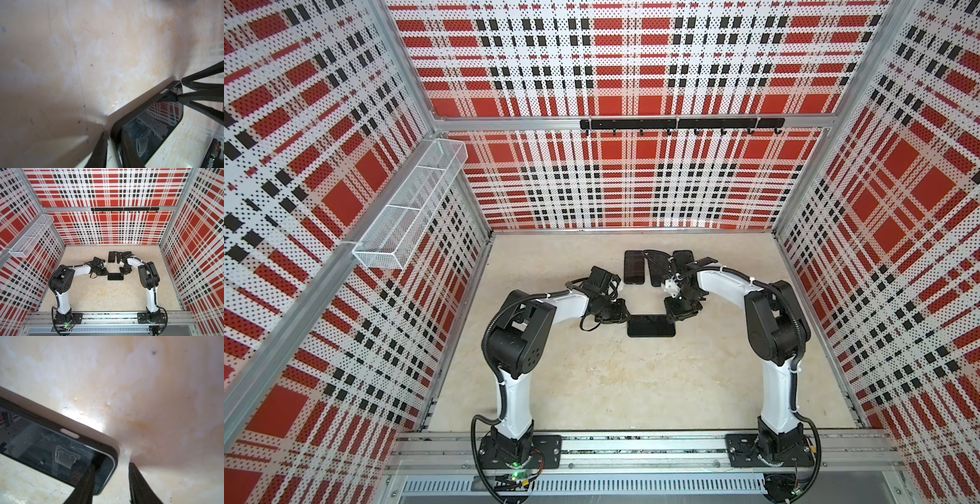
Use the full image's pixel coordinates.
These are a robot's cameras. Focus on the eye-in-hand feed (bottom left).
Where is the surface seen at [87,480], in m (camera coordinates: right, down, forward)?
(-0.019, 0.043, 0.072)

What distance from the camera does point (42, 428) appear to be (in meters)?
0.093

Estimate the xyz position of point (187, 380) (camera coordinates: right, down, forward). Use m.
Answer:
(0.050, -0.024, 0.062)

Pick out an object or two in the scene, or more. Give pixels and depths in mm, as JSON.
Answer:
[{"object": "black phone case", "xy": [33, 417], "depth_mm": 91}]

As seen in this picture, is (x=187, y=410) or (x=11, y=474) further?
(x=11, y=474)

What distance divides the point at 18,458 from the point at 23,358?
4.42 inches

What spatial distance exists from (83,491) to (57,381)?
0.079m

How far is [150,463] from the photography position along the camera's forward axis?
0.095 meters

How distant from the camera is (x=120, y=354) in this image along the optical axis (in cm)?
6.2

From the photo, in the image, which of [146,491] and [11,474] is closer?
[146,491]

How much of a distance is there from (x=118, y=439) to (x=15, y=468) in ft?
0.585

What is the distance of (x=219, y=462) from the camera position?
8.2cm

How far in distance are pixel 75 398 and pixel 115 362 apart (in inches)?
1.69

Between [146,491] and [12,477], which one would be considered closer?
[146,491]

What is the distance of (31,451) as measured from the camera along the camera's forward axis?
11.0 cm

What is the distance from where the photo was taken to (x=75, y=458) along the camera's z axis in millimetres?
102

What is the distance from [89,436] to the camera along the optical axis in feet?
0.312

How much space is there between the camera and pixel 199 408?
6.7cm
